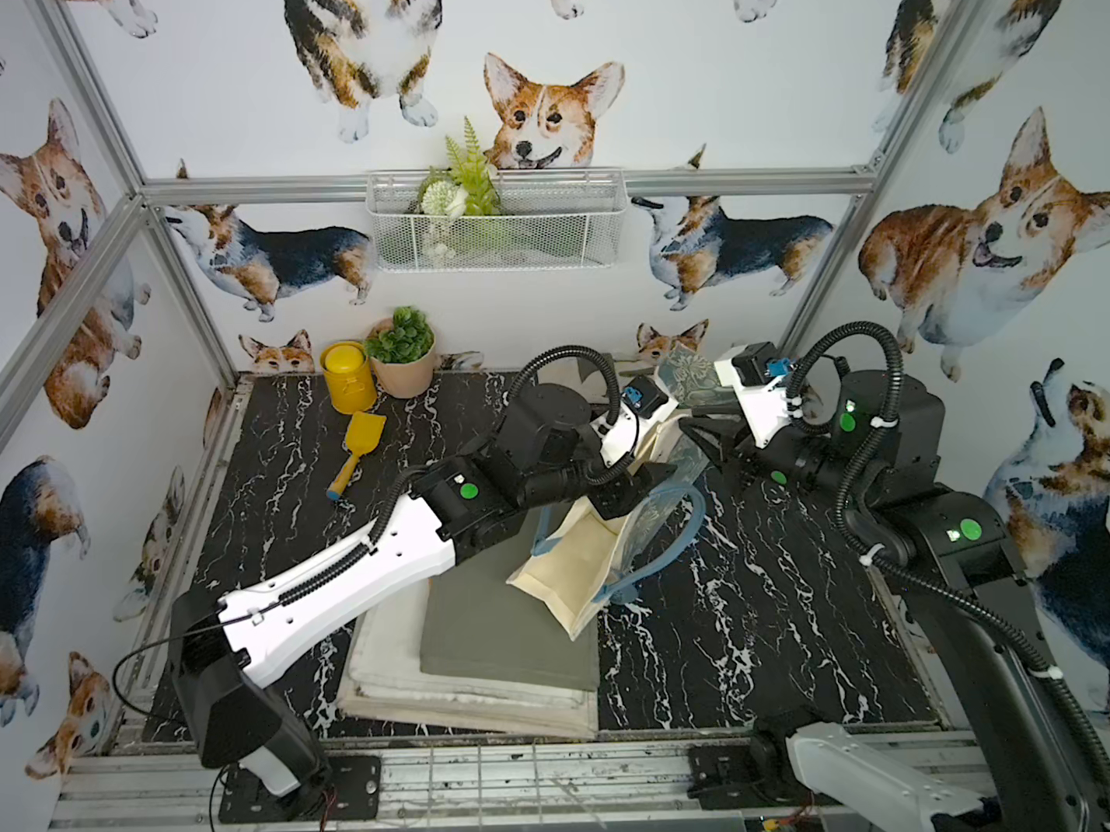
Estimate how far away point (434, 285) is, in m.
1.12
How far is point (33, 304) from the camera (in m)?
0.73
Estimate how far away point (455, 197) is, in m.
0.83
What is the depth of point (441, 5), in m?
0.78
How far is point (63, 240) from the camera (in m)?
0.78
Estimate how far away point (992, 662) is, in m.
0.40
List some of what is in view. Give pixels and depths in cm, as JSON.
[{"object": "cream canvas bag with print", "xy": [500, 718], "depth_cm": 79.0}, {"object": "artificial green fern plant", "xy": [459, 202], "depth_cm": 83.1}, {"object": "white wire mesh basket", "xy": [553, 219], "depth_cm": 86.0}, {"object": "yellow toy bucket", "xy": [352, 391], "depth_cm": 111.1}, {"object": "pink pot green plant", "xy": [401, 348], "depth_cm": 108.8}]
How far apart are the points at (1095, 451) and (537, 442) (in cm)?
65.9
